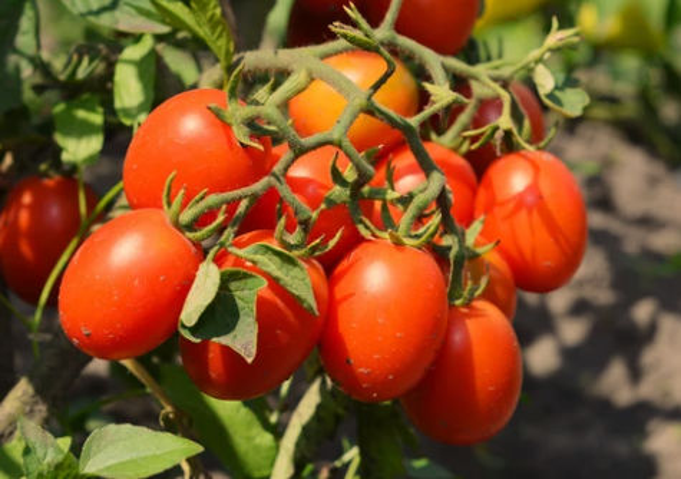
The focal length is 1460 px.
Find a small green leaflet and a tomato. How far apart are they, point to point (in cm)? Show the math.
Small green leaflet: pixel (230, 314), depth ~ 49.9 cm
Tomato: pixel (273, 336), depth ~ 51.8 cm
Offset across the image ~ 1.6 cm
Depth offset = 51.8 - 49.9 = 1.9 cm
Distance = sqrt(offset across the image**2 + depth offset**2) = sqrt(1.6**2 + 1.9**2) = 2.5 cm
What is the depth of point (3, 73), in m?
0.69
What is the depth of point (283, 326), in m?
0.52
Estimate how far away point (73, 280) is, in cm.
51.5
